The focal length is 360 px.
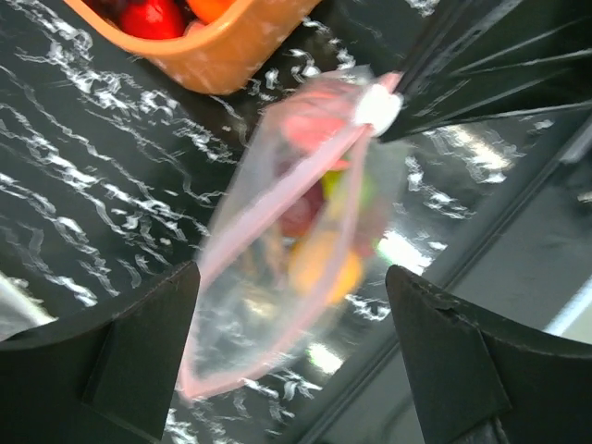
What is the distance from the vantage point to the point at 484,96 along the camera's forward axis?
13.7cm

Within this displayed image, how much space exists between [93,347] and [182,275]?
54 millimetres

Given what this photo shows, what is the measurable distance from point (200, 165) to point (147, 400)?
358 mm

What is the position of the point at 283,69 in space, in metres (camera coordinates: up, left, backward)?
(0.186, 0.017, -0.429)

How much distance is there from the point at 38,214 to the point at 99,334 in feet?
1.49

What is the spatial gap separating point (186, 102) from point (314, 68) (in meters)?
0.16

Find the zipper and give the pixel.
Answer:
(269,208)

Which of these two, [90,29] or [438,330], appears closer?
[438,330]

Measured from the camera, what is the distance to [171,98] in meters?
0.43

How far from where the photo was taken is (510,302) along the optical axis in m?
0.42

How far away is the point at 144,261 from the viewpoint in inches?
17.30

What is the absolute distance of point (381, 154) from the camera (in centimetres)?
42.7

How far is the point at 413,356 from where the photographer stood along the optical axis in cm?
12.0

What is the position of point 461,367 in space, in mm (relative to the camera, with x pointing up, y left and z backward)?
(-35, -41, -89)

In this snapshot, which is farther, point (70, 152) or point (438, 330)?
point (70, 152)

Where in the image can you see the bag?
[278, 278]

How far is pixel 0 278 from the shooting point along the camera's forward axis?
1.428 feet

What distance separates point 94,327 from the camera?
81 mm

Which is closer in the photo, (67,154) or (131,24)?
(131,24)
